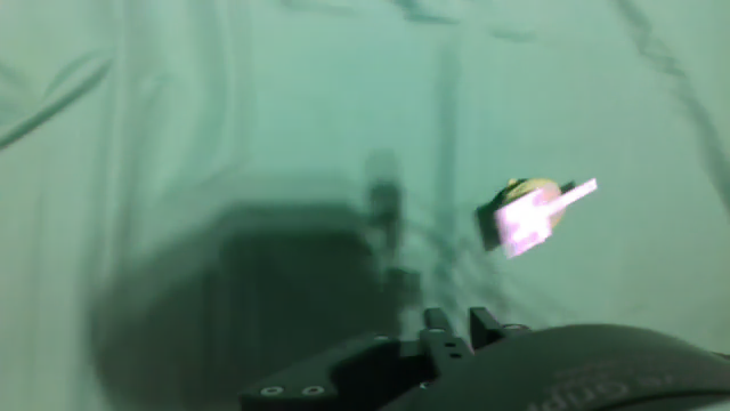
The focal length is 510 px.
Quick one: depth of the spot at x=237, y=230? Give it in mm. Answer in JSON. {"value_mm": 391}
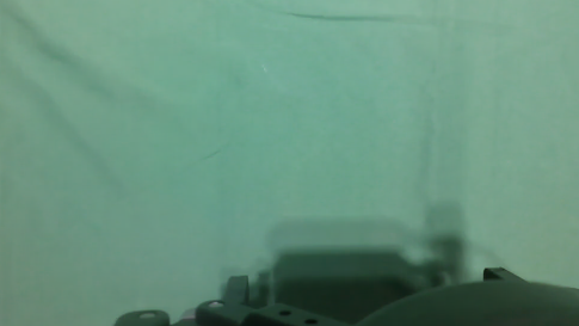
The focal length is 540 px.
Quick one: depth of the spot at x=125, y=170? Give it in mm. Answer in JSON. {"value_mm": 422}
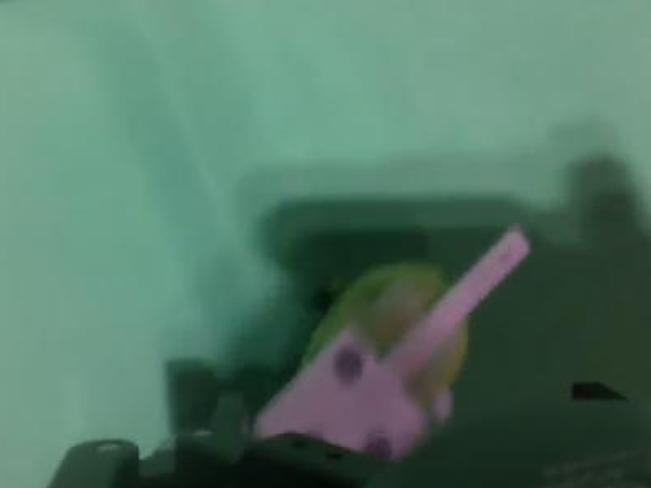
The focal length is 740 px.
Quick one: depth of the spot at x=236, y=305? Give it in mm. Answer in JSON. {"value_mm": 265}
